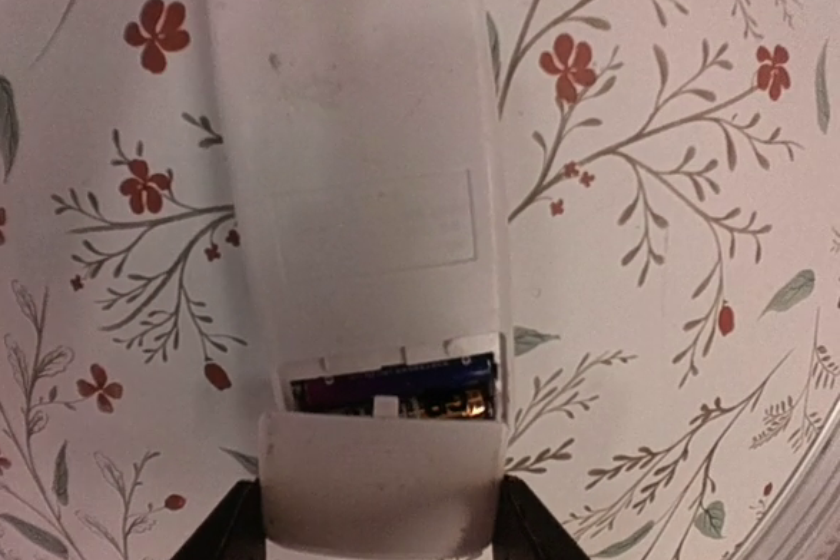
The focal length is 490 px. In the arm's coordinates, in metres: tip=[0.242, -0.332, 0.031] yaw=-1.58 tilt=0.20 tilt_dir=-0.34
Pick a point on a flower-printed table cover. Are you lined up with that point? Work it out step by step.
Flower-printed table cover: pixel (666, 55)
Where the gripper would land: (379, 507)
Error right in the image ≈ 0.075 m
Error up in the image ≈ 0.099 m
Image right, in the arm's axes = (cos(yaw), sin(yaw)) = (cos(-1.58), sin(-1.58)) = (-0.009, -1.000)
Image up, in the arm's axes = (-sin(yaw), cos(yaw)) = (1.000, -0.009)
Move = error right * image right + error up * image up = 0.075 * (-0.009, -1.000) + 0.099 * (1.000, -0.009) = (0.098, -0.076) m
Target = tip + move = (0.242, -0.332) + (0.098, -0.076) = (0.340, -0.408) m
Length of the move = sqrt(0.098^2 + (-0.076)^2) = 0.124 m
Lined up (within 0.02 m)? 0.124 >= 0.02, so no
